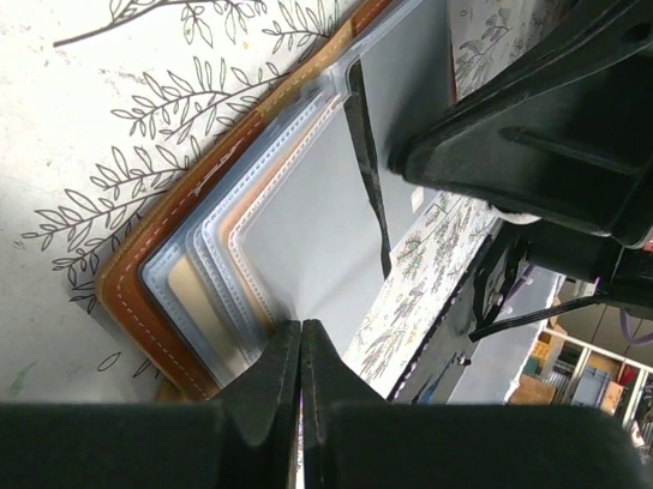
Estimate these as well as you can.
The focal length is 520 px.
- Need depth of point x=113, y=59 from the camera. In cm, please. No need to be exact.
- Close to 9 centimeters.
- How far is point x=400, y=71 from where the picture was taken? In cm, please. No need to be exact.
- Approximately 17 centimeters.
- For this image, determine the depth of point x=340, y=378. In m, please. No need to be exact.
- I'd say 0.10 meters.
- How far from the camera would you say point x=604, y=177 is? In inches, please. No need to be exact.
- Approximately 7 inches.
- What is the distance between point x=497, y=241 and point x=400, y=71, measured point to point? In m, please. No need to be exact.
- 0.25 meters
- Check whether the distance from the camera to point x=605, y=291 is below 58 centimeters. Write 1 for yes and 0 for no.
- 1
